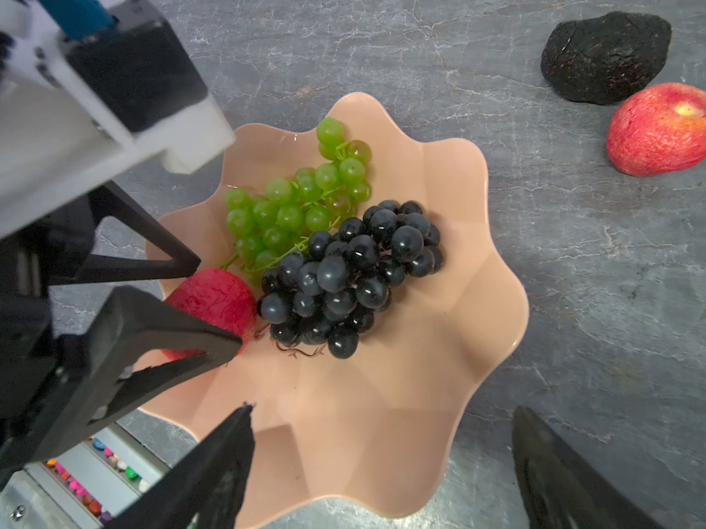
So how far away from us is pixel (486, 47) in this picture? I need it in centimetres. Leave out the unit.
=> 28.0
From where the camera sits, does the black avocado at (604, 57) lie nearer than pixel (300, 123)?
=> Yes
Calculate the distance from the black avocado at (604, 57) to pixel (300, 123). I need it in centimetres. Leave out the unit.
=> 26.7
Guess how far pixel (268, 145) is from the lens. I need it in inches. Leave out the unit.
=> 9.6
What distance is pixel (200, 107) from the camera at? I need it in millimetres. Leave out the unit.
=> 113
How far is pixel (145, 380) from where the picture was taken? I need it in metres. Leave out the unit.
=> 0.150
